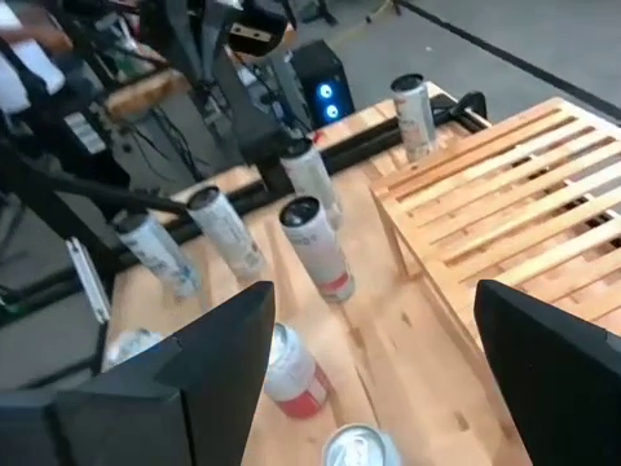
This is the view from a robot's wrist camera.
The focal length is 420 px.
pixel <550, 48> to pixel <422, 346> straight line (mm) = 2199
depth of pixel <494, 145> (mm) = 375
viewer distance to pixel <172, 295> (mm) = 634
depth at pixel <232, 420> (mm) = 78
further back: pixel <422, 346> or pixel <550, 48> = pixel <550, 48>
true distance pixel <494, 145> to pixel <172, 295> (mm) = 484
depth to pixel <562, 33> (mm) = 2084
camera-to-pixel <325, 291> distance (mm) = 519
